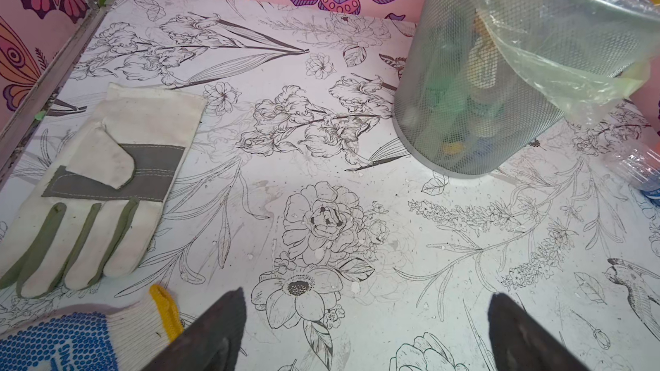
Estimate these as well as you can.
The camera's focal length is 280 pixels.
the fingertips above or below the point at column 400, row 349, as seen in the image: above
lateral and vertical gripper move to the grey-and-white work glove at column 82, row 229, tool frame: left by 12.0 in; down by 4.5 in
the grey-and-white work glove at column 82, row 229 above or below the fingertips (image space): above
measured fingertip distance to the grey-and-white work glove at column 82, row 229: 14.4 in
